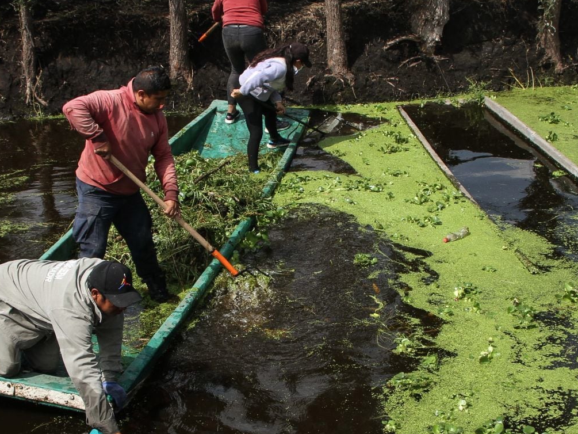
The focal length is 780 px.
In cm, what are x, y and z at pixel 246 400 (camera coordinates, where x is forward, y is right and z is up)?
(453, -25, -106)

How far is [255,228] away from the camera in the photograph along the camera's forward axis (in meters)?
6.63

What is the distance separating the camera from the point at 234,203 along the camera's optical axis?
258 inches

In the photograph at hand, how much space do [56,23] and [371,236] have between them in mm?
7216

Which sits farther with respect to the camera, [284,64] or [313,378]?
[284,64]

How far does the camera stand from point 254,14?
9.14 metres

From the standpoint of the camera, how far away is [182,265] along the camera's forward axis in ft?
19.3

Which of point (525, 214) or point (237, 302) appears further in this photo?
point (525, 214)

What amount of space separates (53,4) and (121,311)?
376 inches

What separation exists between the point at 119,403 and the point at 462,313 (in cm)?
236

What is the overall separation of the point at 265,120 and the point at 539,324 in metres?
4.28

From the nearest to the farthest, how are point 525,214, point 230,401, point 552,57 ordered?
1. point 230,401
2. point 525,214
3. point 552,57

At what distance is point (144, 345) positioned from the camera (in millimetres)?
4957

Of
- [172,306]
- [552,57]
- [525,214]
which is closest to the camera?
[172,306]

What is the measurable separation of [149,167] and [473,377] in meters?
3.53

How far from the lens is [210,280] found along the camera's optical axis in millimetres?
5599

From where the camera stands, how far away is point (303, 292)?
570 centimetres

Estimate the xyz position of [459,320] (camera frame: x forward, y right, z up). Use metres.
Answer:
(5.18, 1.14, -0.69)

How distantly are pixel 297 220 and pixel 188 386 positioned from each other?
251 centimetres

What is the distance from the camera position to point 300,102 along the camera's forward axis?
11.3 meters

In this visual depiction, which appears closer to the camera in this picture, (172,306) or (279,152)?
(172,306)

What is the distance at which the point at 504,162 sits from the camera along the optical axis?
860cm

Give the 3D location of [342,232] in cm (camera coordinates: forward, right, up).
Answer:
(659, 45, -13)
